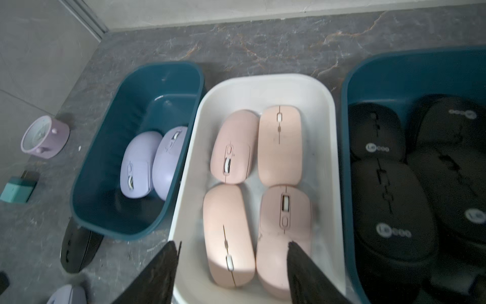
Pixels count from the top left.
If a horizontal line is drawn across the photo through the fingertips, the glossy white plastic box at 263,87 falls above it.
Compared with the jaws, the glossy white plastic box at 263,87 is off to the right.
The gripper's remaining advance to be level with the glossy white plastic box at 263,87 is 0.165 m.
